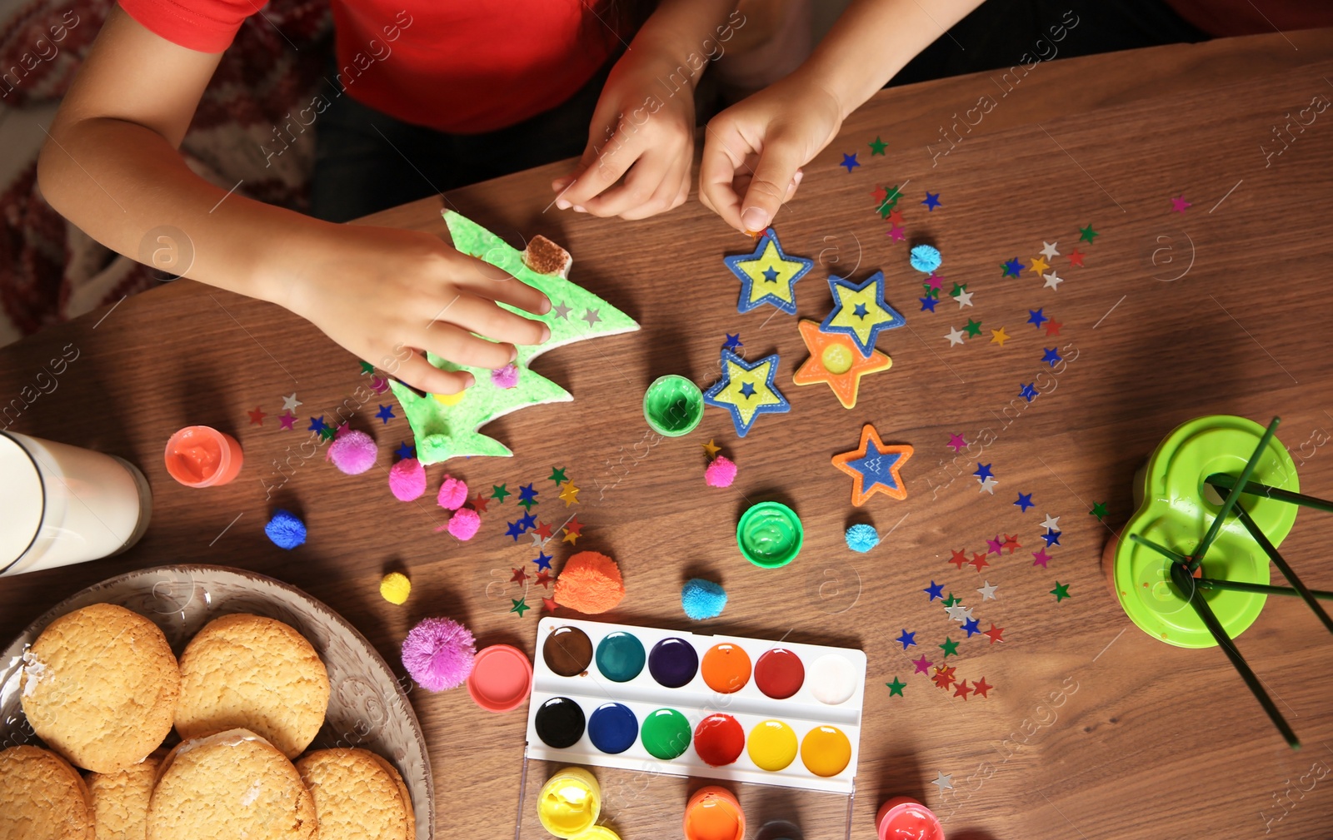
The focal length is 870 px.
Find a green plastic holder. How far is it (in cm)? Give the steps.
Location: (1188, 526)
Opposite edges: (1161, 638), (1241, 417)
Size in the image = √((1241 − 1161)² + (638 − 417)²) = 235 px
Real size ≈ 11.8 cm
Depth = focal length × real size / size in the image = 870 × 11.8 / 235 = 43.7 cm
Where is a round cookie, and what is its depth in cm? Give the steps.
Location: (100, 687)
Opposite edges: (92, 604), (110, 771)
Size in the image = √((110 − 92)² + (771 − 604)²) = 168 px
Real size ≈ 8.2 cm
Depth = focal length × real size / size in the image = 870 × 8.2 / 168 = 42.5 cm
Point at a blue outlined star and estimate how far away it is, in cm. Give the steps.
Location: (861, 310)
Opposite edges: (831, 275), (879, 335)
Size in the image = √((879 − 831)² + (335 − 275)²) = 77 px
Real size ≈ 4.2 cm
Depth = focal length × real size / size in the image = 870 × 4.2 / 77 = 47.5 cm
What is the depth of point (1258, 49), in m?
0.47
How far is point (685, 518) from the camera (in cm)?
47.3
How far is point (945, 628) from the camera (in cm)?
46.4
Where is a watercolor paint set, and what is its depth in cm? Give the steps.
Location: (696, 704)
Opposite edges: (533, 686), (859, 723)
Size in the image = √((859 − 533)² + (723 − 686)²) = 328 px
Real size ≈ 17.5 cm
Depth = focal length × real size / size in the image = 870 × 17.5 / 328 = 46.4 cm
